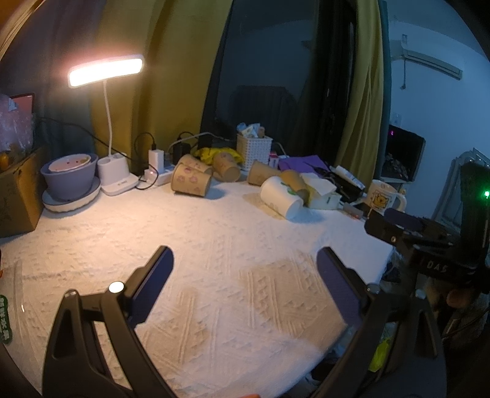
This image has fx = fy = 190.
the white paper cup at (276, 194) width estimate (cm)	6
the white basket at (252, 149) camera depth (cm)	61
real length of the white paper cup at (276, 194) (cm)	10
